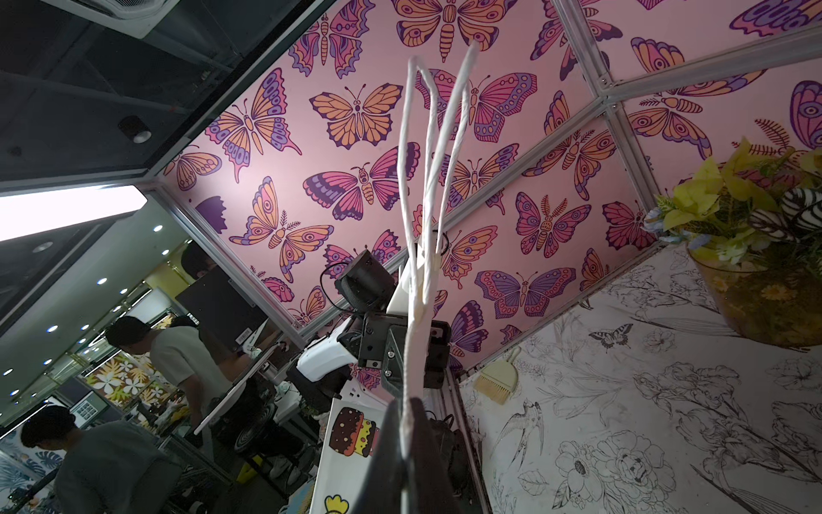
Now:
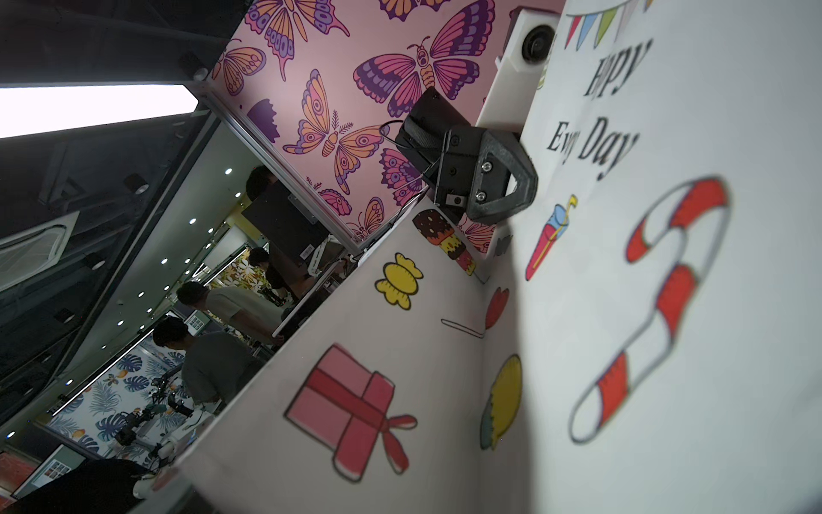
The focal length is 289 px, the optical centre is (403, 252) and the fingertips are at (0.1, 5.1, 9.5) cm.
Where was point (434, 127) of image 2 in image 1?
[365, 284]
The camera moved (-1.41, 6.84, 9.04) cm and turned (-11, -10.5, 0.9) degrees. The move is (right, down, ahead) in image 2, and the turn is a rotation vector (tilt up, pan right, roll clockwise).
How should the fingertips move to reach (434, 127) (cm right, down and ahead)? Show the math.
Match in image 1: (365, 284)
Lens distortion: small, but non-square pixels can throw off triangulation
Depth by eye: about 28.9 cm
Right of the camera: about 3.0 cm
Down from the camera: about -11.6 cm
From the fingertips = (right, down, depth) - fingertips = (3.0, -11.6, 28.9) - (0.1, 5.1, 9.5) = (2.9, -16.7, 19.4) cm
Between the fingers? no
